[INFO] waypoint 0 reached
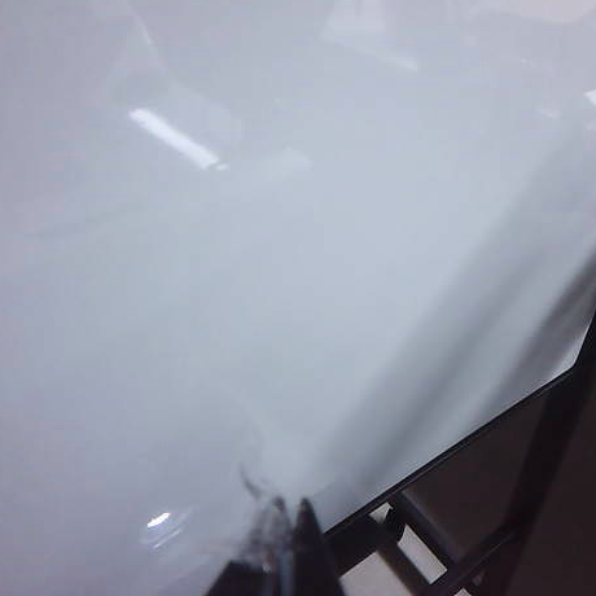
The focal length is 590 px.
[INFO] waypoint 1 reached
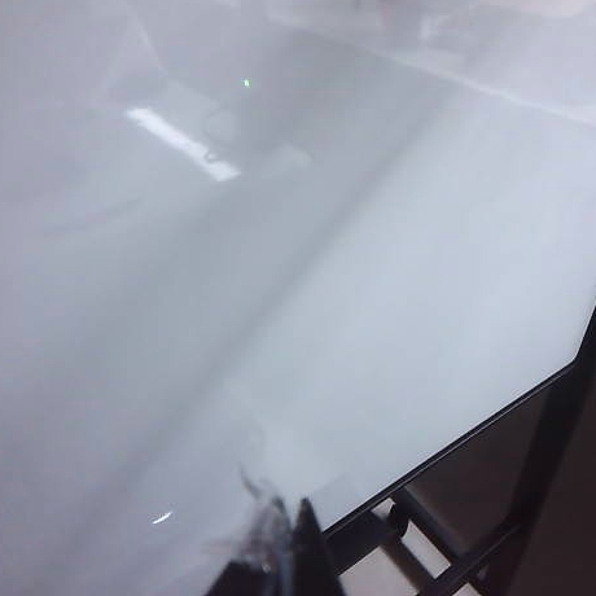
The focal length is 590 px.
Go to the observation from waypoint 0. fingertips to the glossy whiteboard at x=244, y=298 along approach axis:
0.22 meters.
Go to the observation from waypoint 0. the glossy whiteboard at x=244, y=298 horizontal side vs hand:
Left.
